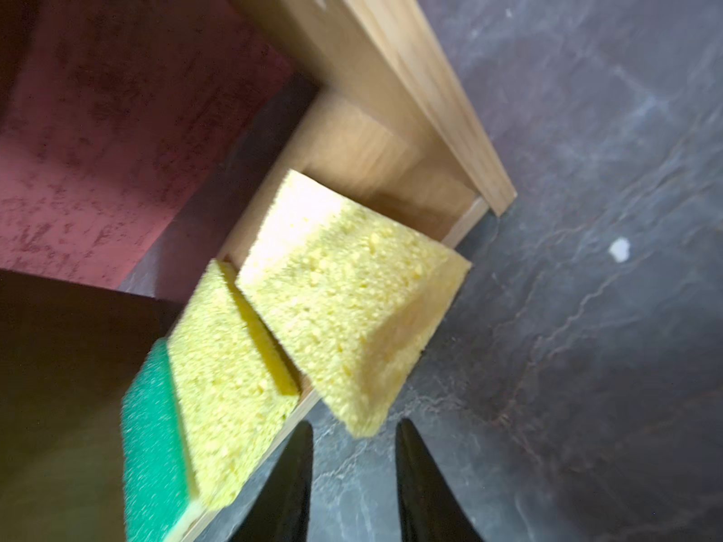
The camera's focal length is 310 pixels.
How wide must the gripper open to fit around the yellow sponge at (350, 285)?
About 73 millimeters.
